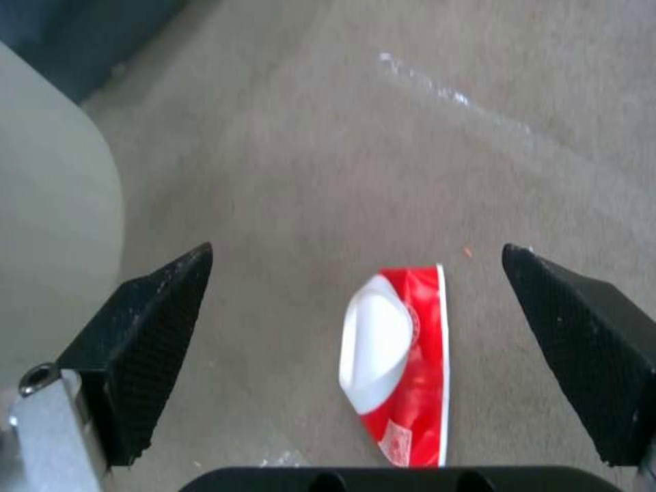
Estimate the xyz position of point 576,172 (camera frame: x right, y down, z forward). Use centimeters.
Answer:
(29.0, -6.6, 38.6)

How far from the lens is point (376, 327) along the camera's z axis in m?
0.309

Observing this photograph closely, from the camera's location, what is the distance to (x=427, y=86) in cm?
46.9

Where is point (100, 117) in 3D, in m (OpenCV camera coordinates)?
(-0.383, -0.163, 0.552)

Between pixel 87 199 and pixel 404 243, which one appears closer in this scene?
pixel 404 243

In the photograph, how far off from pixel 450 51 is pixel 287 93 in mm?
247

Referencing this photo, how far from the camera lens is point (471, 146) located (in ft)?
1.381

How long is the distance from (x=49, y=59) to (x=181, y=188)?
0.233 m

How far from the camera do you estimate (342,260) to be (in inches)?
15.31

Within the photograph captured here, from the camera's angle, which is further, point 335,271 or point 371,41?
point 371,41

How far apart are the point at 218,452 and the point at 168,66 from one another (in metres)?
0.487

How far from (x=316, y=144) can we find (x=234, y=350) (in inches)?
9.04

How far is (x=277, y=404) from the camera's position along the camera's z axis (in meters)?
0.339

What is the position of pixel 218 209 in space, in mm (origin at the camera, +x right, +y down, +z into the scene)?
(-148, -38, 443)

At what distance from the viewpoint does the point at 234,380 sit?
0.356m

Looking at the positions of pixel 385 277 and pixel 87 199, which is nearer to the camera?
pixel 385 277

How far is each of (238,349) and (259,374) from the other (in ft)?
0.113

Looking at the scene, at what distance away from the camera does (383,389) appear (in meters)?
0.301

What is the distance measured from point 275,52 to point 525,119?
1.241ft

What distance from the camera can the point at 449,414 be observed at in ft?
1.028

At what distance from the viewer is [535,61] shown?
0.458 meters
